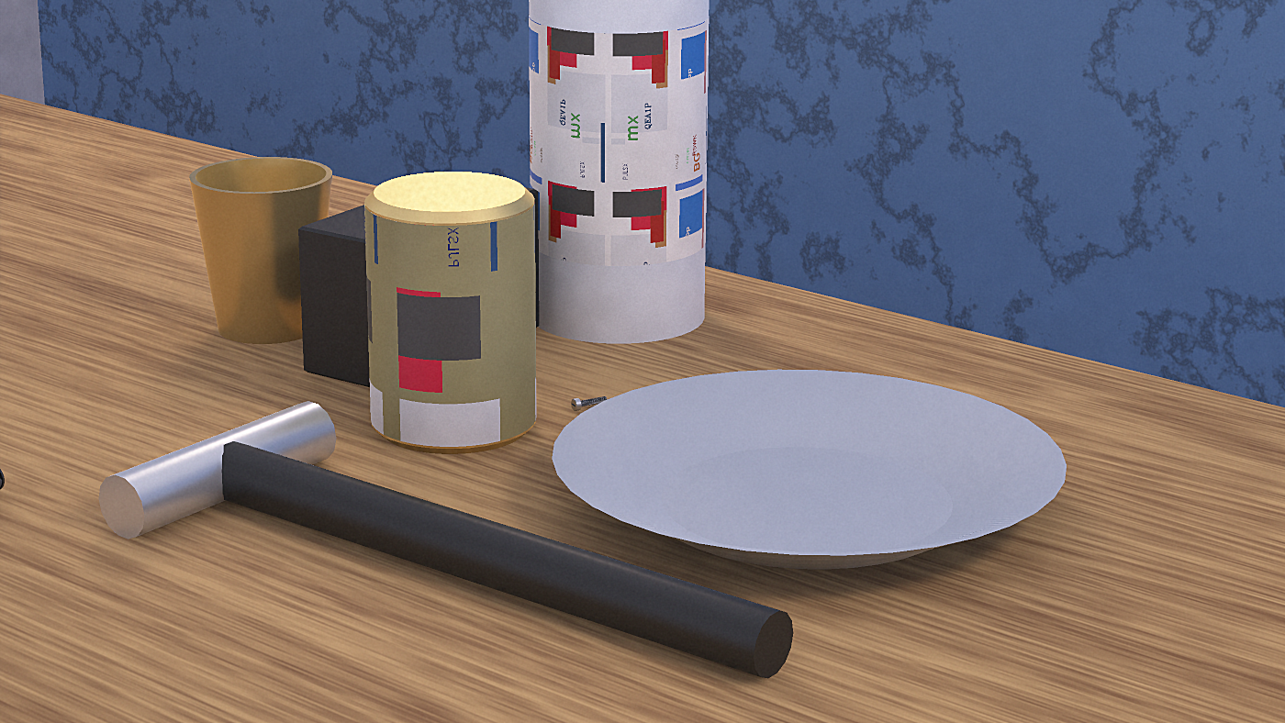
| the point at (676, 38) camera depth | 1.24 meters. |
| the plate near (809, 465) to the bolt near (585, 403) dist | 0.13 meters. |
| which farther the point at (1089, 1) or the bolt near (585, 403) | The point at (1089, 1). |
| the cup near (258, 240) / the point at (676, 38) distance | 0.22 meters. |
